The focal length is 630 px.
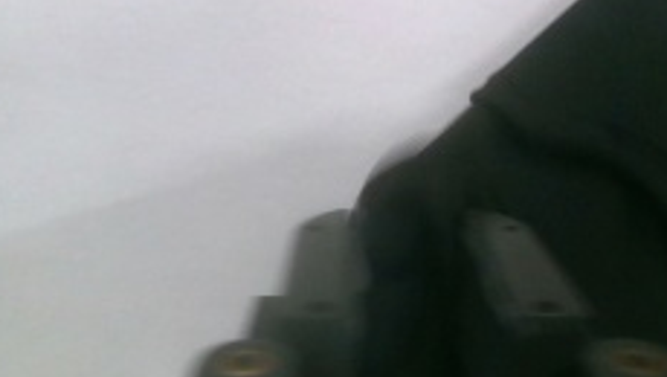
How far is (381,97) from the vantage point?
6.65 inches

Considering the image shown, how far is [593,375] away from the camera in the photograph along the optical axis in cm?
6.7

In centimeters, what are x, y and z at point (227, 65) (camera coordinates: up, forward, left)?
(3.1, 16.2, 2.7)

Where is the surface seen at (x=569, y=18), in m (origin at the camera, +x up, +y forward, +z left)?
(0.052, 0.196, -0.073)

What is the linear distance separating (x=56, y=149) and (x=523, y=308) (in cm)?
11.0

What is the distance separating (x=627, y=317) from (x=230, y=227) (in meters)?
0.102

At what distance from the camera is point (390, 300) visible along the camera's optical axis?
0.129m

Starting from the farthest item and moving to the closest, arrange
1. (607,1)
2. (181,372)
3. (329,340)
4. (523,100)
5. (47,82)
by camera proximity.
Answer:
(607,1), (523,100), (47,82), (181,372), (329,340)

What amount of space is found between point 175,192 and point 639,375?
0.348 feet

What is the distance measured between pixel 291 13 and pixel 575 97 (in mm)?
84

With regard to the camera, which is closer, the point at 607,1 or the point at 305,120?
the point at 305,120

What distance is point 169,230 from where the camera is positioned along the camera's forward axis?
14.0 centimetres

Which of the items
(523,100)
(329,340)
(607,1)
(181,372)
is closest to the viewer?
(329,340)

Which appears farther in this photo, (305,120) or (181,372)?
(305,120)

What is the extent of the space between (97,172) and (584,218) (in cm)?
12.2

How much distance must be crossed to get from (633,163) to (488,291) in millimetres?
113

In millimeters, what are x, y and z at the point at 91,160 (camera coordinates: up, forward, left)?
(6, 143, 54)

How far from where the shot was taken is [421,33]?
181 mm

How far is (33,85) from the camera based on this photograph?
0.147m

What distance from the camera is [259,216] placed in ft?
0.481

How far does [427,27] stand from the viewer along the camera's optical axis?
18.3 centimetres

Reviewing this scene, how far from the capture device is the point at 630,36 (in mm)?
199

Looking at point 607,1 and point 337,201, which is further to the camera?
point 607,1
